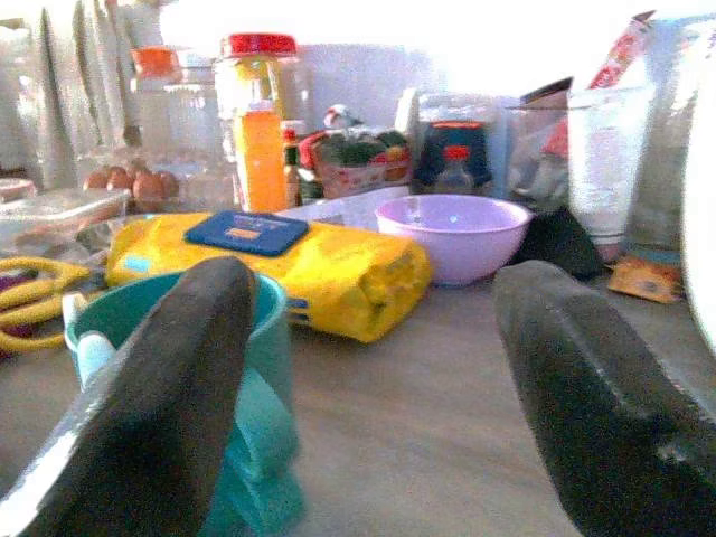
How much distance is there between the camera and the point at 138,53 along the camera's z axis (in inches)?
28.74

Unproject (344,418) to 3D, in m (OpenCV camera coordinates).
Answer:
(-0.008, 0.088, 0.250)

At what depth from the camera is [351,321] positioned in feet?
0.98

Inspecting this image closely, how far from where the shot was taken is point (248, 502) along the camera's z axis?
0.16 meters

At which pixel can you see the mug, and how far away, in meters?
(264, 420), 0.143 meters

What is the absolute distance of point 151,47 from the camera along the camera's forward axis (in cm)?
79.1

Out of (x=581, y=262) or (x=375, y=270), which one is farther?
(x=581, y=262)

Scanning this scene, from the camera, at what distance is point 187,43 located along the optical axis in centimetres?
76.2

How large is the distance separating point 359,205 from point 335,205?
28mm

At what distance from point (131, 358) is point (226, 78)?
2.115ft

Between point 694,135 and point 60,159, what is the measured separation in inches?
43.34

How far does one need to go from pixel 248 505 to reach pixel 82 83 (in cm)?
95.9

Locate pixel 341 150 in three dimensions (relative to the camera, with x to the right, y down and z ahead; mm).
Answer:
(-18, -123, 498)

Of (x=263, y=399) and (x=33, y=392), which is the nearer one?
(x=263, y=399)

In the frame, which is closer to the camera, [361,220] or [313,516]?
[313,516]

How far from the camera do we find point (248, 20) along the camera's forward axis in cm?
69.9

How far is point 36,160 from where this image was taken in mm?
1034

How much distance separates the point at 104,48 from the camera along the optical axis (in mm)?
796
